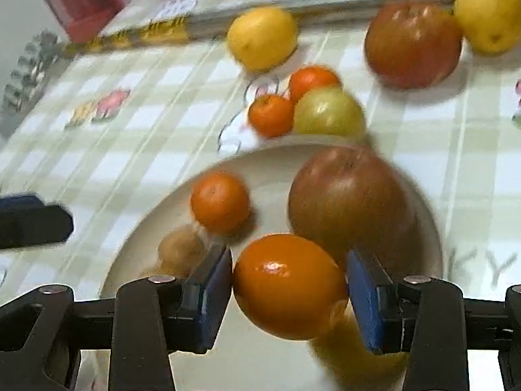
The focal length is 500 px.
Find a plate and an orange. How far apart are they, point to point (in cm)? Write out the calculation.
Plate: pixel (143, 239), depth ≈ 30.0 cm
Orange: pixel (290, 287), depth ≈ 12.2 cm
Difference in the image plane ≈ 9.6 cm
Depth difference = 30.0 - 12.2 = 17.8 cm
Distance = √(difference in the image plane² + depth difference²) = √(9.6² + 17.8²) = 20.2 cm
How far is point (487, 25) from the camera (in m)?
0.323
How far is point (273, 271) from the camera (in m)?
0.124
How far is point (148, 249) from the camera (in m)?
0.300
